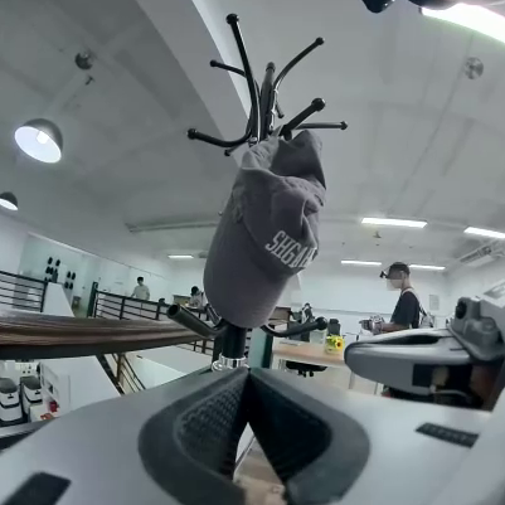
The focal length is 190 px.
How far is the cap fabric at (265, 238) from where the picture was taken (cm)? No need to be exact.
19

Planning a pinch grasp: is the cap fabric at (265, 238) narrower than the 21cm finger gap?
Yes.

